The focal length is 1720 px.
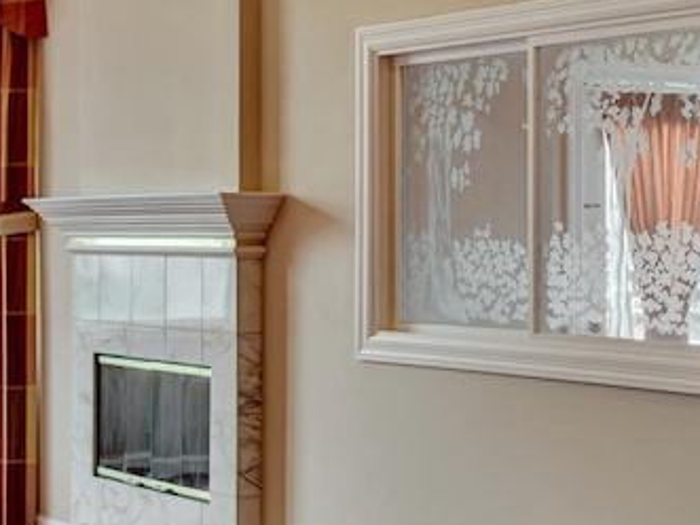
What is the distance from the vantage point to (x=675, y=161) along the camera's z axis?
4584mm

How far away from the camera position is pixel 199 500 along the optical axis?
6248 millimetres

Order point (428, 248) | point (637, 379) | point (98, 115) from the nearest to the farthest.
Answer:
point (637, 379) < point (428, 248) < point (98, 115)

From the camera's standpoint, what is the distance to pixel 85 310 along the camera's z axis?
6976 millimetres

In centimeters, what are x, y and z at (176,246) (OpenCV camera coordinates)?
(-64, -6, 632)

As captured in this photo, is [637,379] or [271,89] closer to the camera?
[637,379]

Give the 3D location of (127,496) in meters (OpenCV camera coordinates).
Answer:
(-0.87, 0.91, 6.69)

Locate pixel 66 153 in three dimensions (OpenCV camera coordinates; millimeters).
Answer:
(-1212, -466, 7364)

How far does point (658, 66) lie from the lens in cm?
463

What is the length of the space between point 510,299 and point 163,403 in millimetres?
1871

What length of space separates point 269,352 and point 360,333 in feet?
1.83

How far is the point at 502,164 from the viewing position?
517 cm

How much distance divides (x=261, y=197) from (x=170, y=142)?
653 mm

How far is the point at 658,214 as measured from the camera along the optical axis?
4654 millimetres

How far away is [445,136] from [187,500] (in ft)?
5.92

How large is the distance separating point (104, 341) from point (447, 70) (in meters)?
2.15

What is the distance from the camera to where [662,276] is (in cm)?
461

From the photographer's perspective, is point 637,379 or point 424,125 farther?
point 424,125

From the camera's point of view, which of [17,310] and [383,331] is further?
[17,310]

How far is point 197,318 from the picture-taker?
6240mm

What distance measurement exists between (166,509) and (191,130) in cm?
142

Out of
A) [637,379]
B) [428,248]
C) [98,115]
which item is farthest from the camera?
[98,115]

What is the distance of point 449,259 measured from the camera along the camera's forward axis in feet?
17.7
